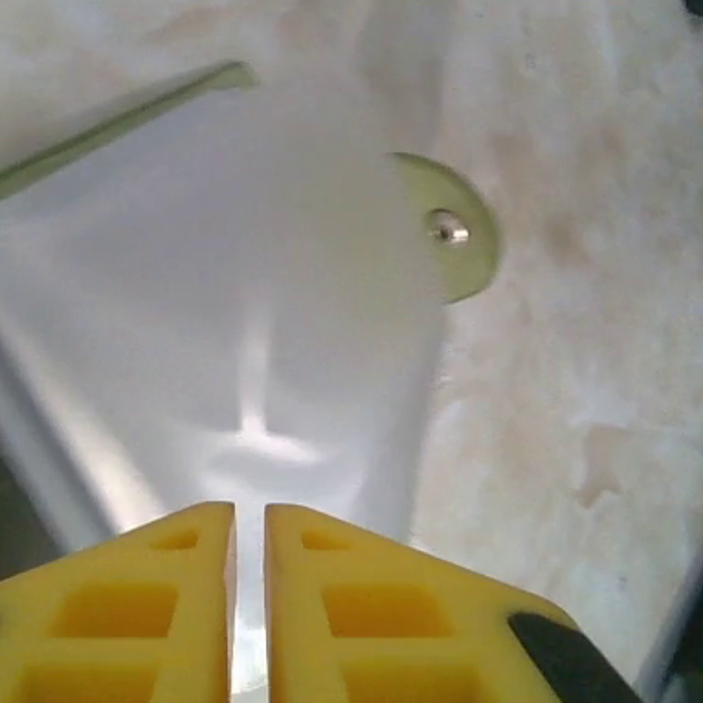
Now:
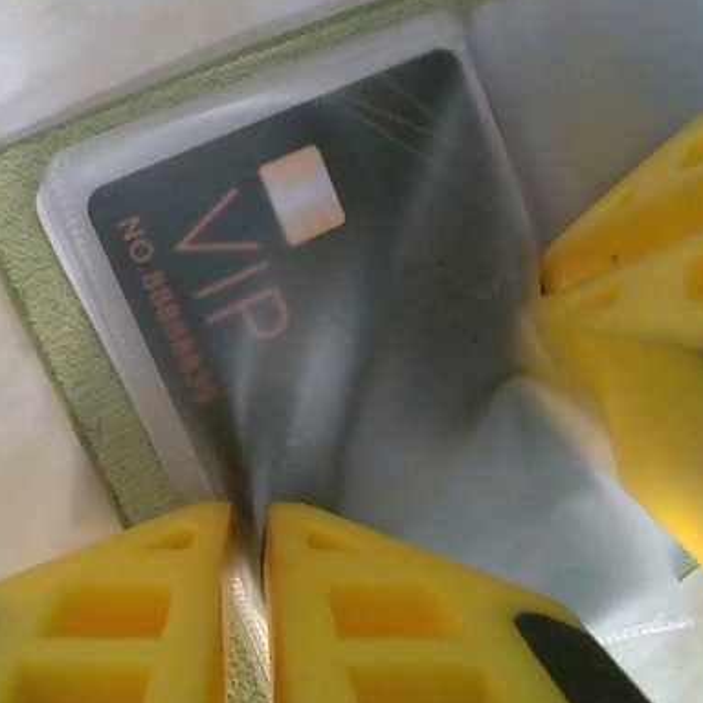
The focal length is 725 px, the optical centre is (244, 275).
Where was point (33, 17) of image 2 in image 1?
out of view
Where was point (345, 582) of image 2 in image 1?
on the gripper
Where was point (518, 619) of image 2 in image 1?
on the gripper
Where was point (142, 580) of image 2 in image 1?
on the gripper
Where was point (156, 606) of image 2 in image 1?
on the gripper
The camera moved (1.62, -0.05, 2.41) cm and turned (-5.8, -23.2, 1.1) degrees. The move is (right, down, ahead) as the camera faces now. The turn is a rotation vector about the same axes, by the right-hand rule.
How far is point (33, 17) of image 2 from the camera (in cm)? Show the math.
In image 1: out of view, so can't triangulate
Depth by eye ~ 9.5 cm
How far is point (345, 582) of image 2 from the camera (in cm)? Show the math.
In image 1: it moves with the camera, so can't triangulate
Depth by eye ~ 7.0 cm
